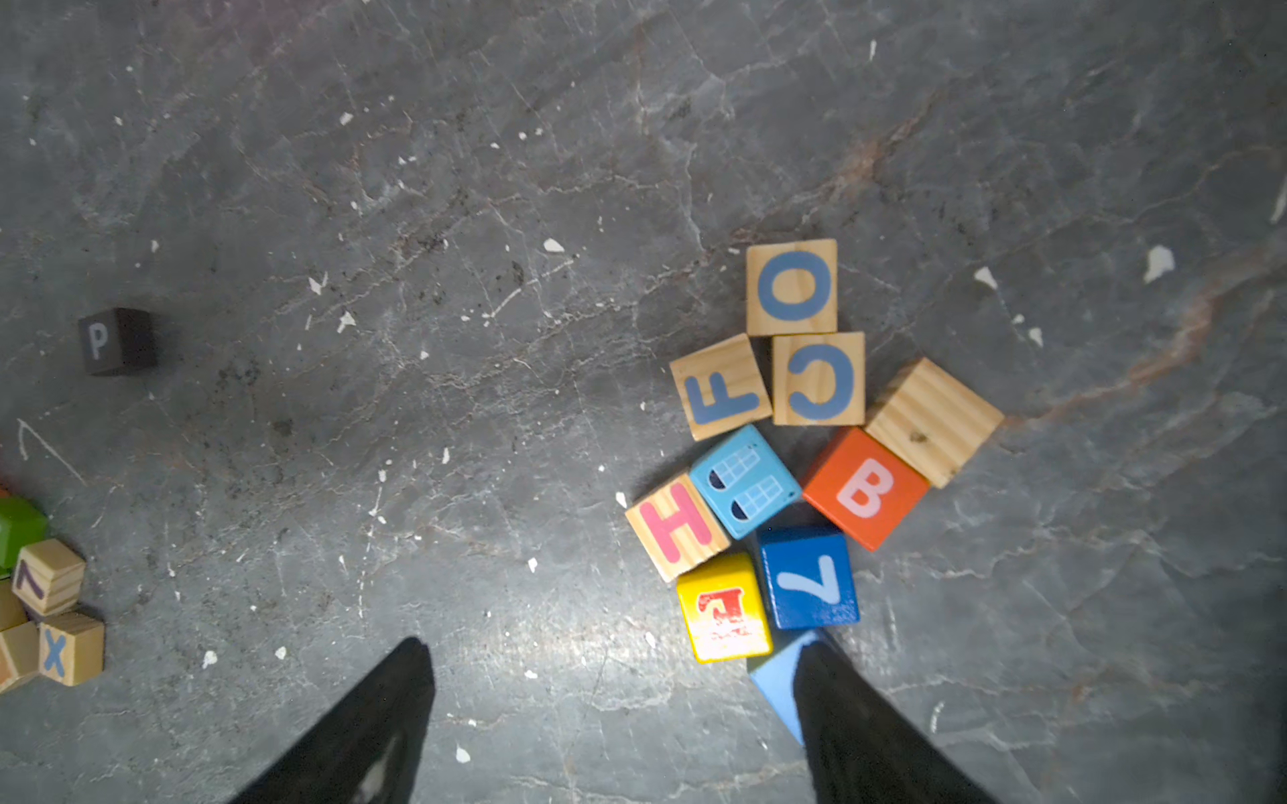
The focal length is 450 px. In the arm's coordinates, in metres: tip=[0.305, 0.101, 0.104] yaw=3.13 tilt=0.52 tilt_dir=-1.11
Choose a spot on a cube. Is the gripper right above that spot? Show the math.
Cube: at (721, 601)
Spot straight below the gripper: (674, 543)
Gap right in the picture ~ 0.018 m
Gap up in the picture ~ -0.017 m
Picture right, in the arm's axes = (cos(yaw), sin(yaw)) = (cos(3.13), sin(3.13)) = (-1.000, 0.012)
Picture up, in the arm's axes = (-sin(yaw), cos(yaw)) = (-0.012, -1.000)
Move = gap right * picture right + gap up * picture up = 0.018 * (-1.000, 0.012) + (-0.017) * (-0.012, -1.000) = (-0.018, 0.017) m
New position = tip + move = (0.305, 0.101) + (-0.018, 0.017) = (0.287, 0.118) m
Distance to move = sqrt((-0.018)**2 + 0.017**2) = 0.025 m
Lined up (within 0.02 m)? 0.025 >= 0.02, so no
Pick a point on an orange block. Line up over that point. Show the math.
Orange block: at (860, 484)
Spot straight below the gripper: (674, 543)
Gap right in the picture ~ 0.064 m
Gap up in the picture ~ 0.025 m
Picture right, in the arm's axes = (cos(yaw), sin(yaw)) = (cos(3.13), sin(3.13)) = (-1.000, 0.012)
Picture up, in the arm's axes = (-sin(yaw), cos(yaw)) = (-0.012, -1.000)
Move = gap right * picture right + gap up * picture up = 0.064 * (-1.000, 0.012) + 0.025 * (-0.012, -1.000) = (-0.064, -0.024) m
New position = tip + move = (0.305, 0.101) + (-0.064, -0.024) = (0.241, 0.077) m
Distance to move = sqrt((-0.064)**2 + (-0.024)**2) = 0.068 m
Lined up before moving (within 0.02 m)? 0.068 >= 0.02, so no
